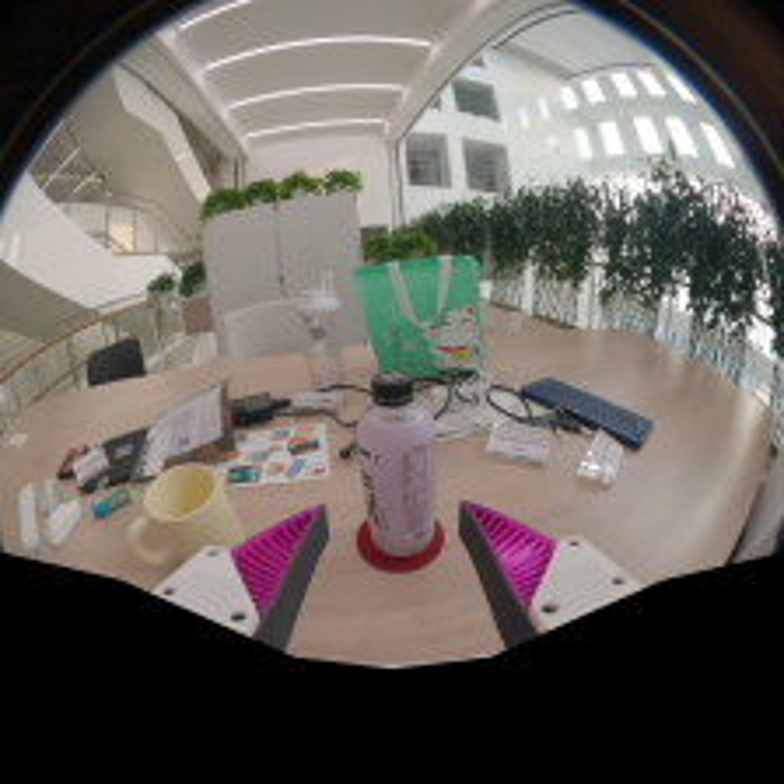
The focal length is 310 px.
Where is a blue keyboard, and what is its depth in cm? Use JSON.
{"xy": [586, 411], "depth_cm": 47.4}
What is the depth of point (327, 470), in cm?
39.9
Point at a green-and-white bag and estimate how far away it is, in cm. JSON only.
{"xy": [421, 309], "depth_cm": 60.9}
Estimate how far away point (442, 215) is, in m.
4.047
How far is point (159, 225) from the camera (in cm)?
378.0
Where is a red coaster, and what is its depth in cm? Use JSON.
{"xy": [400, 561], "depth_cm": 25.9}
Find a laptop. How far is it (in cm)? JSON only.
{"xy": [169, 435], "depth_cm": 45.7}
